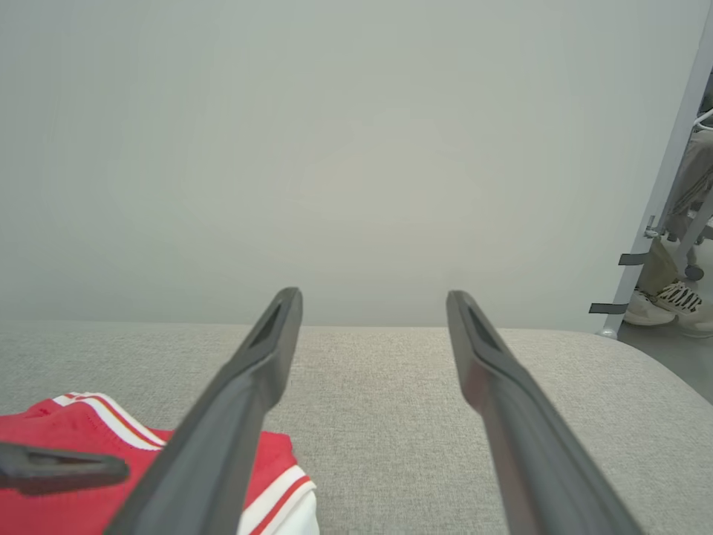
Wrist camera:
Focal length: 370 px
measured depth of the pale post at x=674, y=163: 20.5 inches
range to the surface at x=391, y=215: 22.3 inches
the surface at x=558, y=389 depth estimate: 12.8 inches
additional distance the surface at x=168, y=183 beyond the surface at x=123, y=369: 9.2 inches
